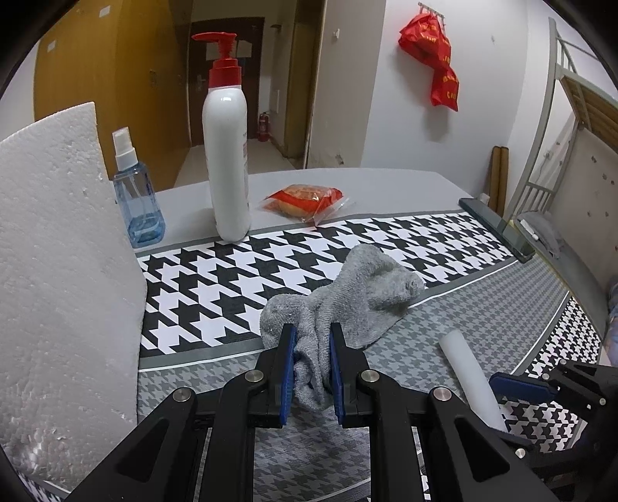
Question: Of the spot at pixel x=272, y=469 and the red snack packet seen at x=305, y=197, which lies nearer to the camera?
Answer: The spot at pixel x=272, y=469

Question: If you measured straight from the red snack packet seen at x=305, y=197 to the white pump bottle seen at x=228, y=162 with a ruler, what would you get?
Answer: 107 millimeters

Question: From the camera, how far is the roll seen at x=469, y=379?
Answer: 130 millimeters

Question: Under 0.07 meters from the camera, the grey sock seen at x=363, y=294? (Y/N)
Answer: N

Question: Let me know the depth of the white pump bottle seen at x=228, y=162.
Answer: 173 millimeters

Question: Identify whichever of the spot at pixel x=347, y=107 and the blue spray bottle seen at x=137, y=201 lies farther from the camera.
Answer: The spot at pixel x=347, y=107

